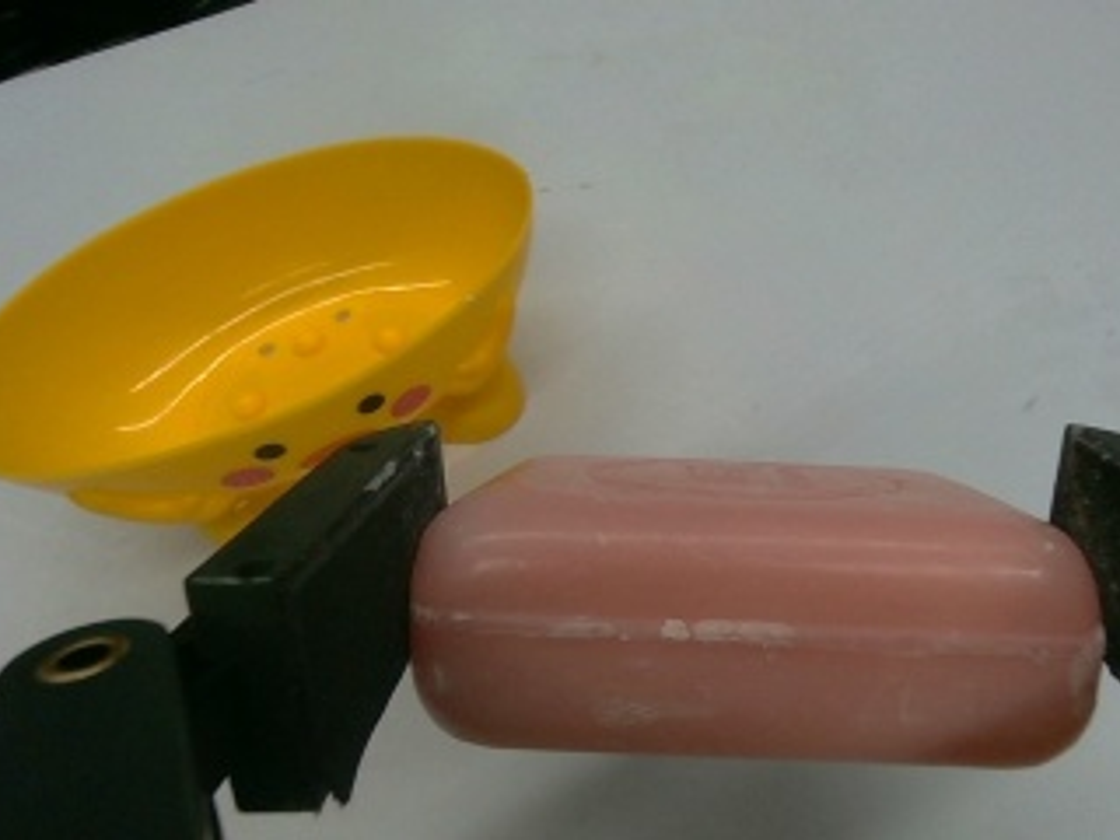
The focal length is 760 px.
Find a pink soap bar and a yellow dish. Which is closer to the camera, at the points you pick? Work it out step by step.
Pink soap bar: at (691, 607), depth: about 7.4 cm
Yellow dish: at (278, 320), depth: about 19.3 cm
Depths: 7.4 < 19.3
Answer: pink soap bar
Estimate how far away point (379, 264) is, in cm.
19.6
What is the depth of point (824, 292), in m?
0.224
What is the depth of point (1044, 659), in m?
0.074
